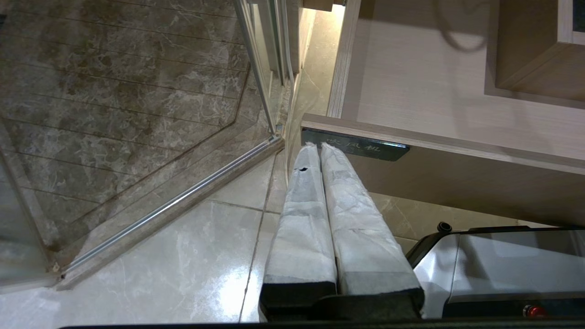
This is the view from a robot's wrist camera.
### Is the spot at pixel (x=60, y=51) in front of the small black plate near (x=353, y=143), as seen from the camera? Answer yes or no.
no

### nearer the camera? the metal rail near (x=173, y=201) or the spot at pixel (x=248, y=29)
spot at pixel (x=248, y=29)

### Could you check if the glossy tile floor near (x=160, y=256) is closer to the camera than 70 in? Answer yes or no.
yes

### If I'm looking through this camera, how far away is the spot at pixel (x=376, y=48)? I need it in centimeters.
50.5

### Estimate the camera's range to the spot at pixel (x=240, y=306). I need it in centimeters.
65.4

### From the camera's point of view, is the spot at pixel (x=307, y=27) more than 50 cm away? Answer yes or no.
yes

